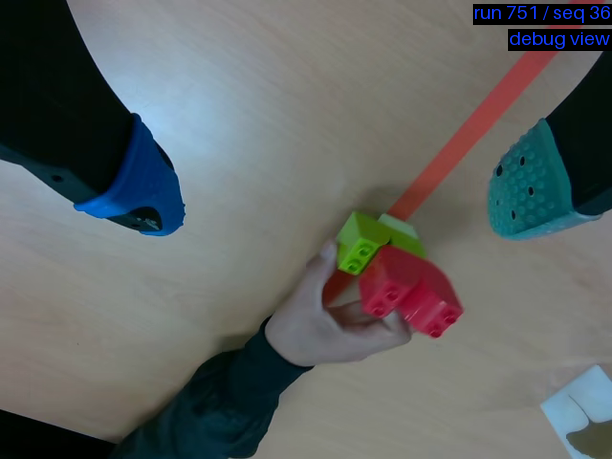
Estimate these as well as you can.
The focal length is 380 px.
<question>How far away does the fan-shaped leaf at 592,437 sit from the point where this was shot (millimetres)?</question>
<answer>I'd estimate 410mm.</answer>
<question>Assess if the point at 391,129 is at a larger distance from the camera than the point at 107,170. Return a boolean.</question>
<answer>true</answer>
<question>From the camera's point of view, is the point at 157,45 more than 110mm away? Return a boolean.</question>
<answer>true</answer>
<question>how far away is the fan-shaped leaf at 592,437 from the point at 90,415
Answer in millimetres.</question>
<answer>Best guess: 599mm.</answer>
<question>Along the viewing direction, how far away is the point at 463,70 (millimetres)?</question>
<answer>Around 280mm.</answer>
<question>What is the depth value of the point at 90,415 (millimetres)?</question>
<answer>I'd estimate 476mm.</answer>
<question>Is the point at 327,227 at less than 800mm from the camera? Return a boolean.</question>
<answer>true</answer>
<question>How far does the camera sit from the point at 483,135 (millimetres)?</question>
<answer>The point at 483,135 sits about 305mm away.</answer>
